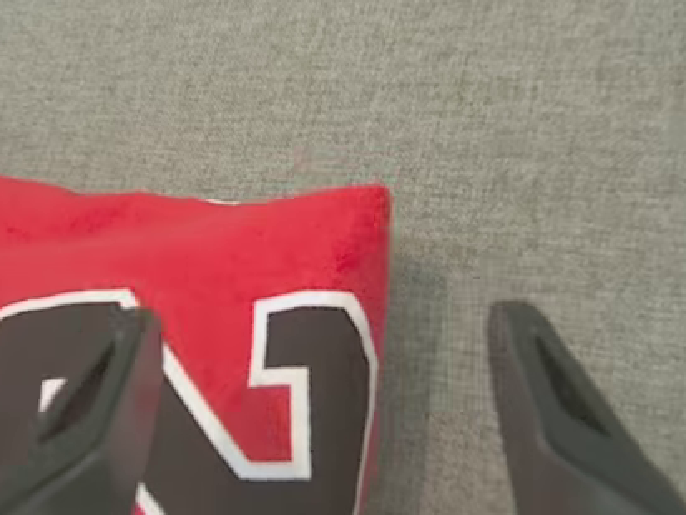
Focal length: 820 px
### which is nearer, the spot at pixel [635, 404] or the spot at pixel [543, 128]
the spot at pixel [635, 404]

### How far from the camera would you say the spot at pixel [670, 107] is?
15 centimeters

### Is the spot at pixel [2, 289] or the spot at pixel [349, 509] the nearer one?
the spot at pixel [349, 509]

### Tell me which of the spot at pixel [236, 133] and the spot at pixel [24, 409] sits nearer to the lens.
the spot at pixel [24, 409]

